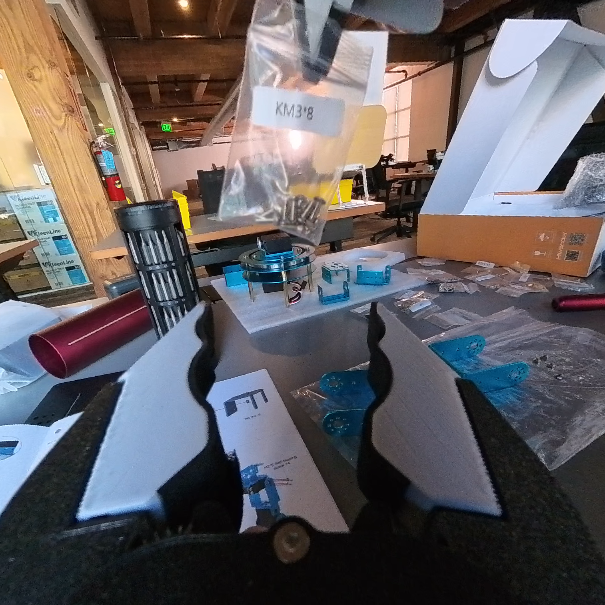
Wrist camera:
> depth of the spot at <263, 566>
Reply in plain English.
4.5 centimeters or so.
> Depth check: is the white label located at <297, 111> in front of the bench located at <286, 348> from the camera's point of view? Reply YES or NO.
YES
> For the black bit holder located at <158, 257> and the open orange-and-white box located at <507, 236>, which is farther from the camera? Reply in plain English.
The open orange-and-white box, it's more distant.
